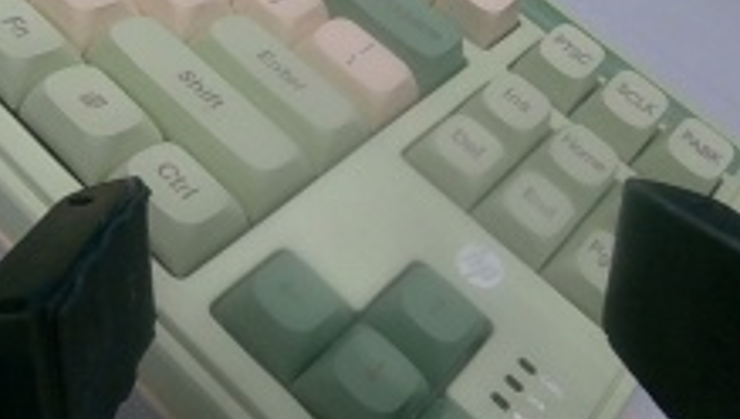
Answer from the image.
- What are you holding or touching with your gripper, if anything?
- Your gripper doesn't appear to be holding anything; its jaws are open above the keyboard.
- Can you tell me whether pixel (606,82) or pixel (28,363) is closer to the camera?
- Pixel (28,363).
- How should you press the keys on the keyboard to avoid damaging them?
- Gently, straight down, one at a time
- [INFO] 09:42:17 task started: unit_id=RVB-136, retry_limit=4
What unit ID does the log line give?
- The log line gives the unit ID as RVB-136.
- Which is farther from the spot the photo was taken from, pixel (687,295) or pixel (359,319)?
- Pixel (359,319).
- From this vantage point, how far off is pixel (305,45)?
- Approx. 16.5 centimetres.
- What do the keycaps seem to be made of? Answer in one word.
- Plastic
